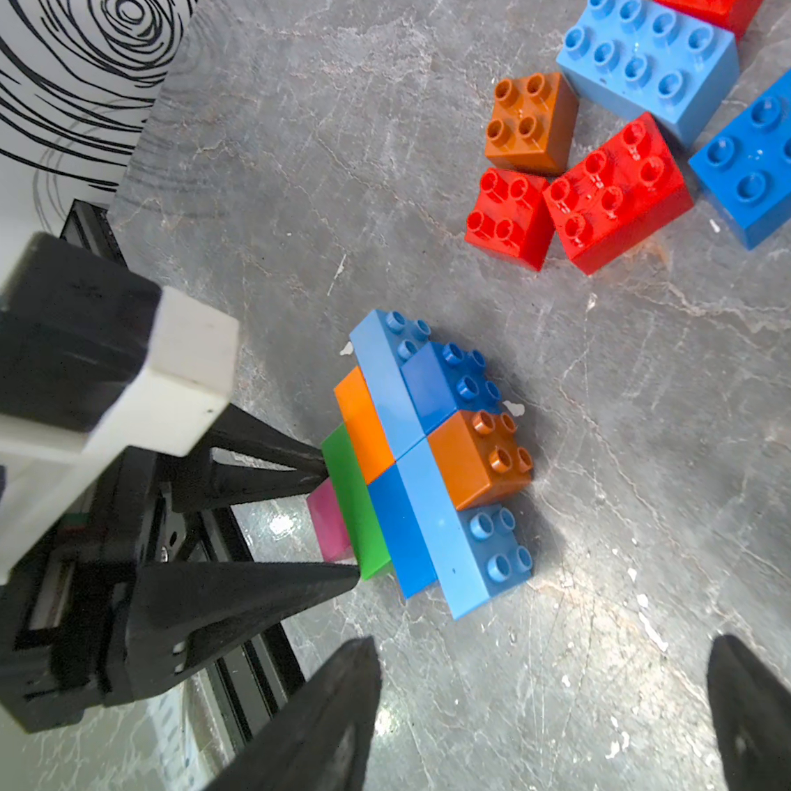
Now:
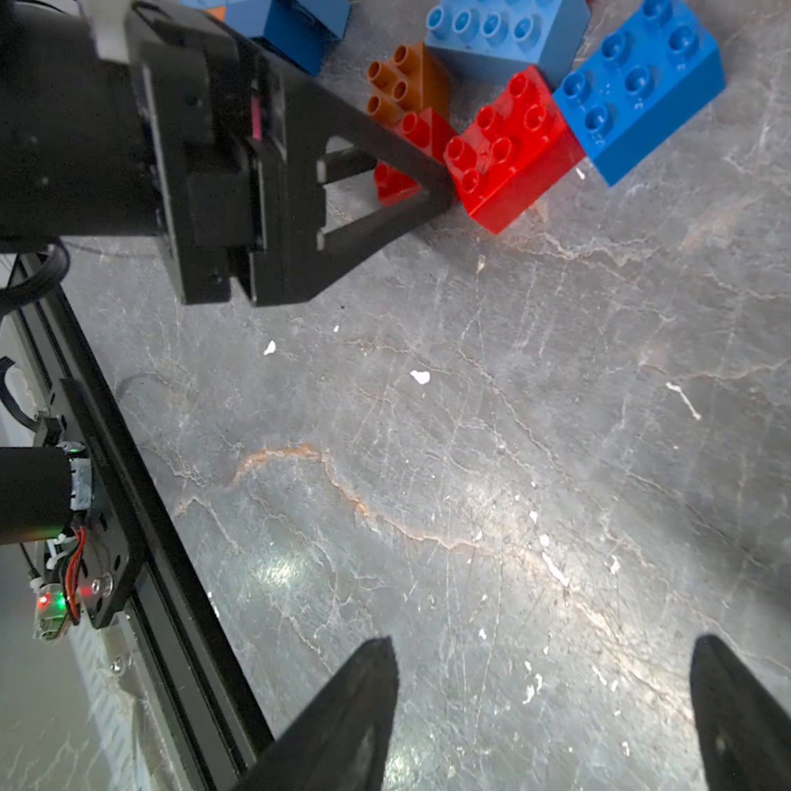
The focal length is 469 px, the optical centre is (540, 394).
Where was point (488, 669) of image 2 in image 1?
[570, 717]
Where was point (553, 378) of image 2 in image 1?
[665, 437]
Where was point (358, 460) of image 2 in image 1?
hidden
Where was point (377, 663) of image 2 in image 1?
on the gripper
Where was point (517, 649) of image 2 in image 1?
[603, 703]
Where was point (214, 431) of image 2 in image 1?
[281, 423]
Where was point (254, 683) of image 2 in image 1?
hidden
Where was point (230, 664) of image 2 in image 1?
[285, 657]
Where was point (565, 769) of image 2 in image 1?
out of view
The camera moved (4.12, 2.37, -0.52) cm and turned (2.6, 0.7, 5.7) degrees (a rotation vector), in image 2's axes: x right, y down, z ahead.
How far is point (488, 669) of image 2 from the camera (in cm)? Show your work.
Match in image 1: (570, 717)
Lens distortion: small, but non-square pixels can throw off triangulation
Depth by eye ≈ 18.1 cm
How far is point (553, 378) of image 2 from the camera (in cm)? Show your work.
Match in image 1: (665, 437)
Lens distortion: small
Without the rotation = (665, 437) rotated by (-2.6, -0.7, -5.7) degrees = (664, 446)
Shift in x = 664 - 553 = 111 px
Pixels from centre = 664 - 540 = 124 px
Depth = (focal length · move right - pixels from centre · move ahead) / shift = (469 · 4.12 - 124 · (-0.52)) / 111 = (1932.28 - (-64.48)) / 111 = 1996.76 / 111 = 18.0 cm
